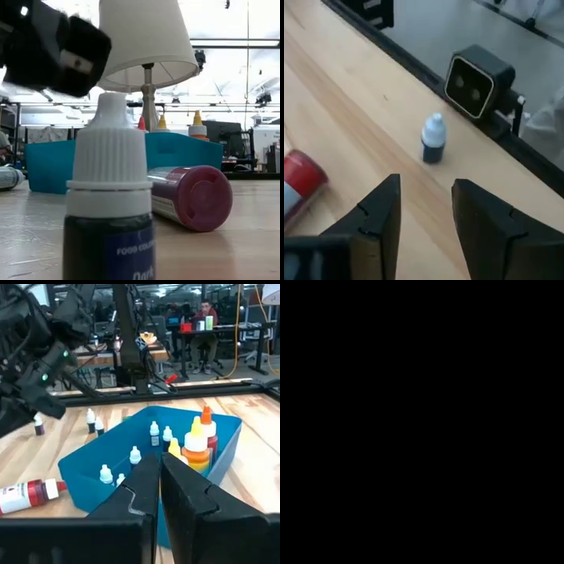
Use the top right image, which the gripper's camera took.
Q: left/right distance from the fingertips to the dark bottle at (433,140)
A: right by 0.8 cm
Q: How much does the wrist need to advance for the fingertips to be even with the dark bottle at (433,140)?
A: 7.2 cm
